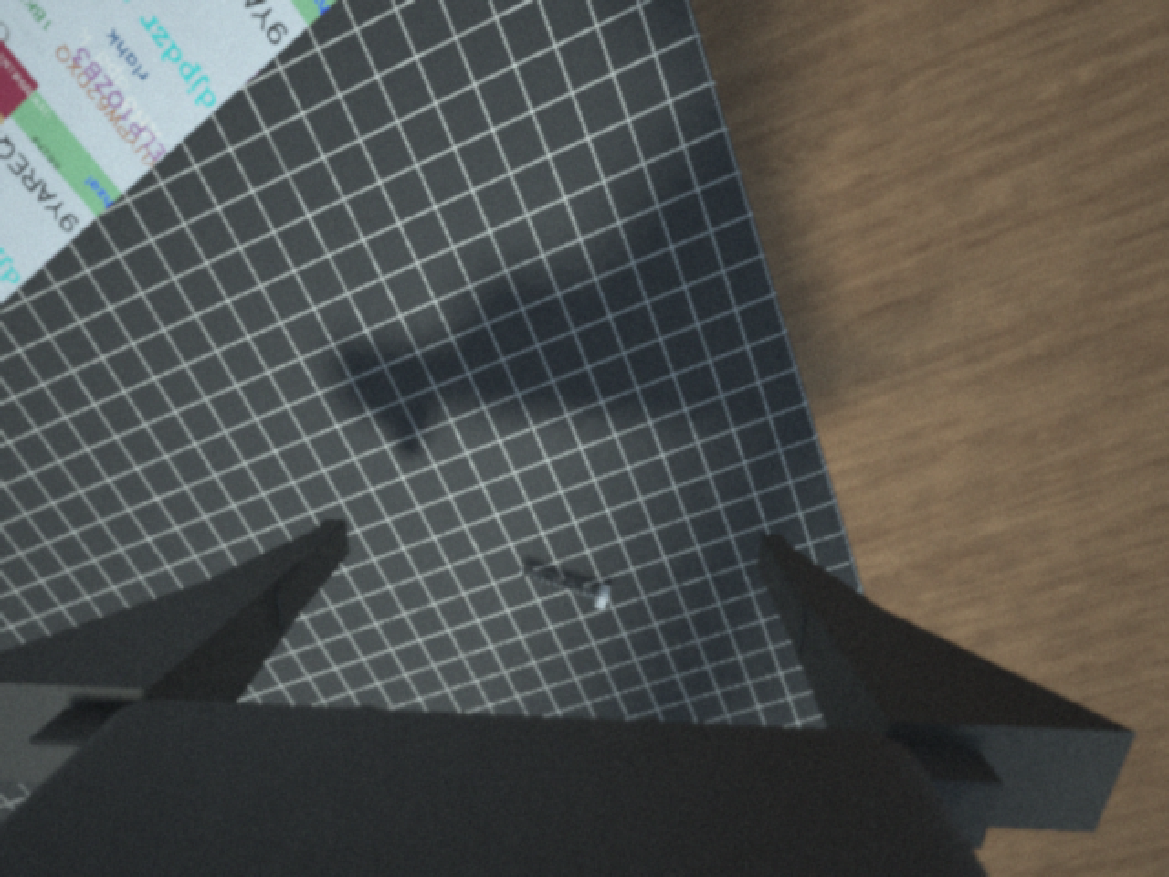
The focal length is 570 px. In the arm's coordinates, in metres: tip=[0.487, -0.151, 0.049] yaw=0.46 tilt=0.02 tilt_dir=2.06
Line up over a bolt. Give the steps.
Bolt: at (572, 587)
Going straight down, the gripper lands at: (562, 486)
Offset right in the image ~ 0.004 m
Offset up in the image ~ -0.031 m
Image right, in the arm's axes = (cos(yaw), sin(yaw)) = (cos(0.46), sin(0.46)) = (0.896, 0.444)
Image up, in the arm's axes = (-sin(yaw), cos(yaw)) = (-0.444, 0.896)
Move = offset right * image right + offset up * image up = 0.004 * (0.896, 0.444) + (-0.031) * (-0.444, 0.896) = (0.017, -0.026) m
Goal = tip + move = (0.487, -0.151) + (0.017, -0.026) = (0.504, -0.177) m
Distance to move = sqrt(0.017**2 + (-0.026)**2) = 0.031 m
Lined up to begin with (within 0.02 m)? 0.031 >= 0.02, so no
